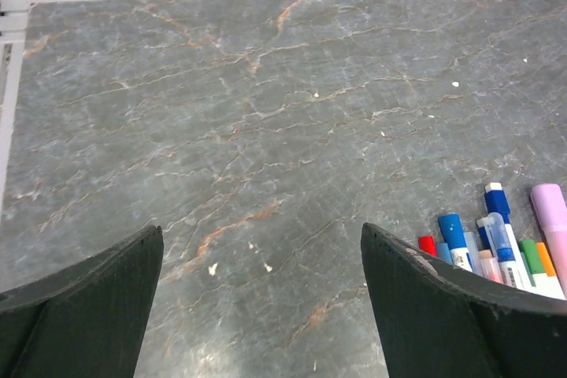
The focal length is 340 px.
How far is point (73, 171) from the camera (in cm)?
31.6
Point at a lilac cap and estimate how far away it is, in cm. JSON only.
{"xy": [548, 201], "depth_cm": 31.1}
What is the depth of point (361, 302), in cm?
28.9
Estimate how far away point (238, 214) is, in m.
0.310
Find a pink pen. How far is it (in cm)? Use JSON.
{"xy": [555, 222], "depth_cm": 30.6}
